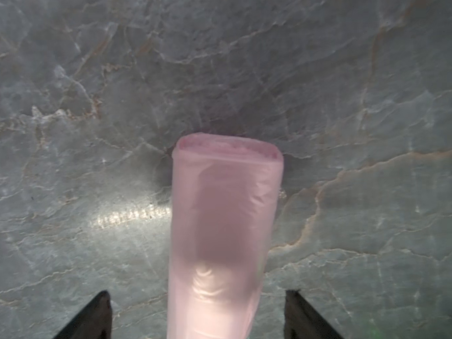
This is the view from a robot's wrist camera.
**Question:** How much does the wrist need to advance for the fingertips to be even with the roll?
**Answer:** roughly 0.8 centimeters

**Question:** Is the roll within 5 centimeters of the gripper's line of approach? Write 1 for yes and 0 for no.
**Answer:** 1

